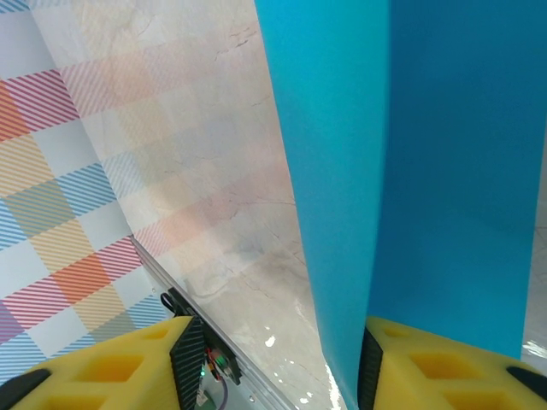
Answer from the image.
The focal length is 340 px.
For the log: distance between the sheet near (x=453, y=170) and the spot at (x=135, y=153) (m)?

Roughly 0.350 meters in a straight line.

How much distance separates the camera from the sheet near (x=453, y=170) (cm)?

Close to 9.8 centimeters.

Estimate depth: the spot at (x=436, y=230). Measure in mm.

Maybe 110 millimeters.

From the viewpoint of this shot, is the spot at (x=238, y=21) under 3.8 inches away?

no

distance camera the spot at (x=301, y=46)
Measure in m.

Looks like 0.116 meters.

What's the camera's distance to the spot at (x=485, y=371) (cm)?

Maybe 6.0 centimeters.

